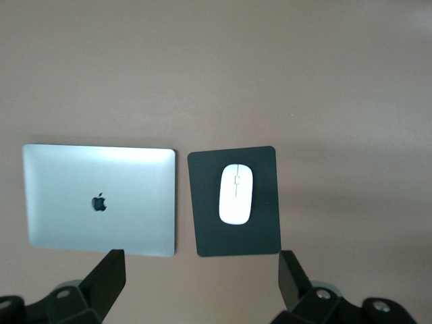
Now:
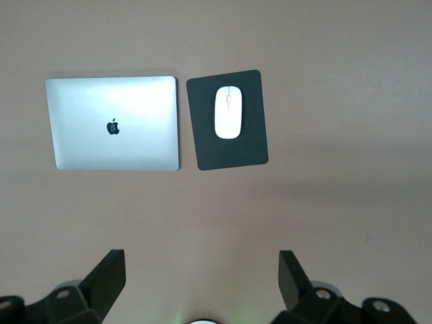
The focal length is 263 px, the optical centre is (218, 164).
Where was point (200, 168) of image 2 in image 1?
[199, 254]
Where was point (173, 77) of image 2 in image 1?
[172, 151]
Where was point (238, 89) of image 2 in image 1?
[248, 168]
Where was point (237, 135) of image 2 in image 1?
[246, 221]
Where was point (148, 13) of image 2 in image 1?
[147, 76]
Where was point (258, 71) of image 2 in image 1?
[273, 148]
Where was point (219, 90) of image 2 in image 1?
[226, 168]
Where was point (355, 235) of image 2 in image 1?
out of view
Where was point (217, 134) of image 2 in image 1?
[222, 218]
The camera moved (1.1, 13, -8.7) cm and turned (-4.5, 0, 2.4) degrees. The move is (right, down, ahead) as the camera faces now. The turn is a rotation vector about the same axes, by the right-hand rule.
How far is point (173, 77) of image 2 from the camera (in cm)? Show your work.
Same point in image 1: (172, 151)
Lens distortion: small
Without the rotation = (172, 151) rotated by (4.5, 0, -2.4) degrees = (171, 132)
Disparity in y = 132 - 77 = 55 px
Pixels from centre = 132 - 164 = -32 px
Depth = (focal length * move down - pixels from centre * move ahead) / disparity = (263 * 13 - (-32) * (-8.7)) / 55 = (3419 - 278.4) / 55 = 3140.6 / 55 = 57.1 cm
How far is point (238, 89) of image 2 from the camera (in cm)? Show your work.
Same point in image 1: (248, 168)
Lens distortion: small
Without the rotation = (248, 168) rotated by (4.5, 0, -2.4) degrees = (248, 146)
Disparity in y = 146 - 89 = 57 px
Pixels from centre = 146 - 164 = -18 px
Depth = (focal length * move down - pixels from centre * move ahead) / disparity = (263 * 13 - (-18) * (-8.7)) / 57 = (3419 - 156.6) / 57 = 3262.4 / 57 = 57.2 cm
